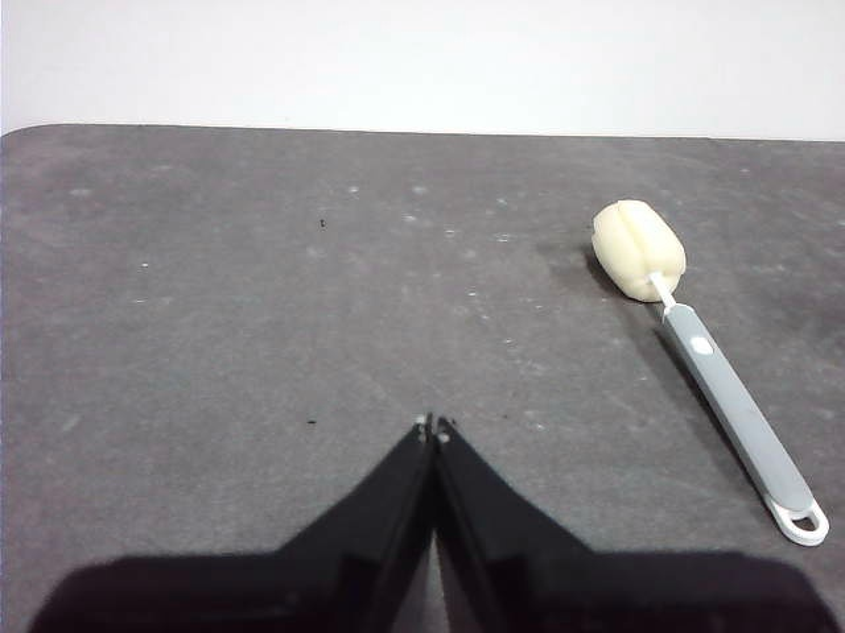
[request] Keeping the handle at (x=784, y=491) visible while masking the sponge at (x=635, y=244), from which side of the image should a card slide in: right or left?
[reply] Left.
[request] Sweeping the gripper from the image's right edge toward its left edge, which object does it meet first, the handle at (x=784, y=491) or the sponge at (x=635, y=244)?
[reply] The handle.
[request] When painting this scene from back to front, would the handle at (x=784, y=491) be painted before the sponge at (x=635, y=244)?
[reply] No.
